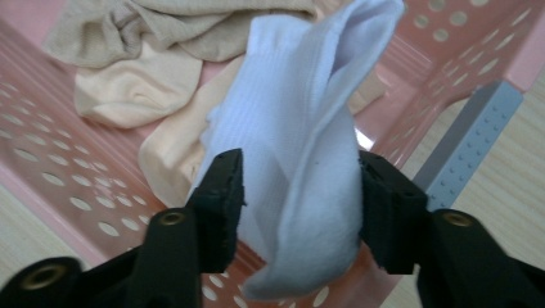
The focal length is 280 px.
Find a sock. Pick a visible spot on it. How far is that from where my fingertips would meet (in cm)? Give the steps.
Where the fingertips would meet: pixel (294, 170), depth ≈ 11.2 cm
Sock: pixel (131, 93), depth ≈ 17.9 cm
Forward = object depth - fingertip depth = 17.9 - 11.2 = 6.7 cm
Right of the fingertips ≈ -9.9 cm
Down from the fingertips ≈ -4.6 cm
Distance = sqrt(forward^2 + right^2 + down^2) = sqrt(6.7^2 + (-9.9)^2 + (-4.6)^2) = 12.8 cm
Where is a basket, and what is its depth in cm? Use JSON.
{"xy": [464, 49], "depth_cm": 16.2}
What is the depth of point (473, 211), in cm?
17.8
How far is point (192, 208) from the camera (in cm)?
7.1
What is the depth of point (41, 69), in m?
0.185
